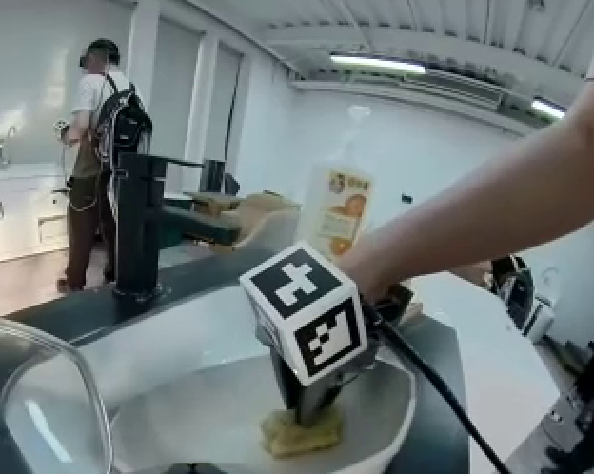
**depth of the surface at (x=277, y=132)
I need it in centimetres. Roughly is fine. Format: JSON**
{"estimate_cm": 483}

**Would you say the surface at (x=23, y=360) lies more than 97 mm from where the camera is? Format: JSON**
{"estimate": true}

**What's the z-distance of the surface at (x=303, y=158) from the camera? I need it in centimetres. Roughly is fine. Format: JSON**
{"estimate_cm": 499}

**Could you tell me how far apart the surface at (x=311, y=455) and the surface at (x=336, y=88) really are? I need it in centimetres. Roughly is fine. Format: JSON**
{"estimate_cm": 498}

